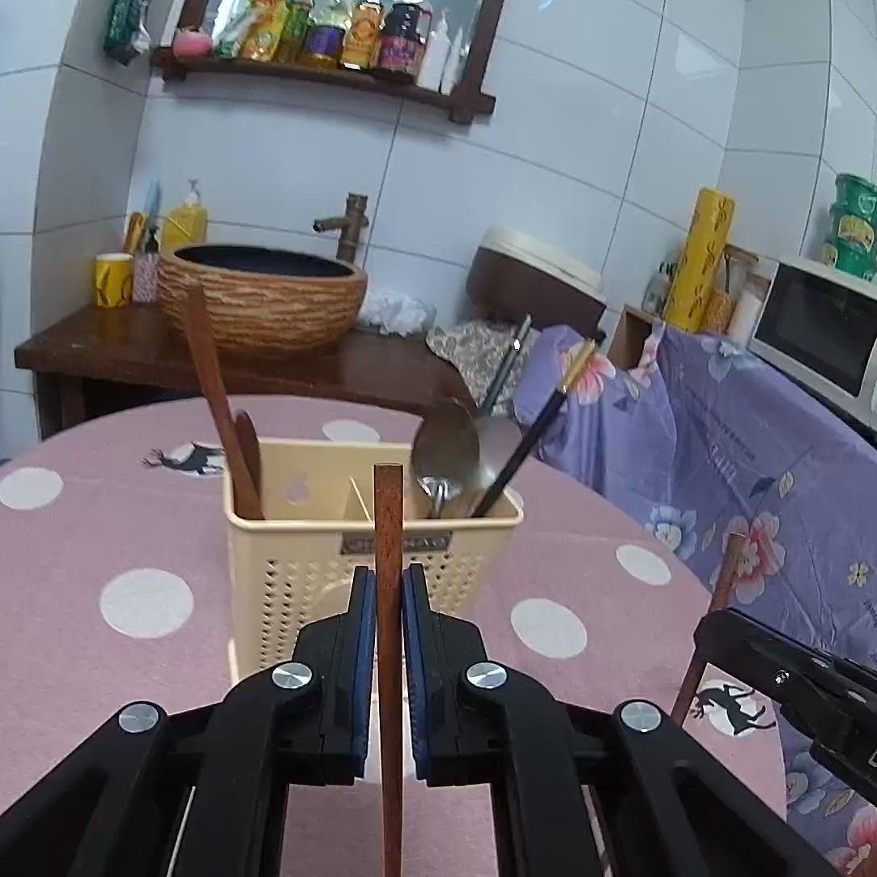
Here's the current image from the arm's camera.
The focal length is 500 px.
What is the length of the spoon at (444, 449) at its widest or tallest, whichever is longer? 56 mm
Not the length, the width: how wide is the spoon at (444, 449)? 38 mm
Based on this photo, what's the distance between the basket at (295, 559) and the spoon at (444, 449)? 101 mm
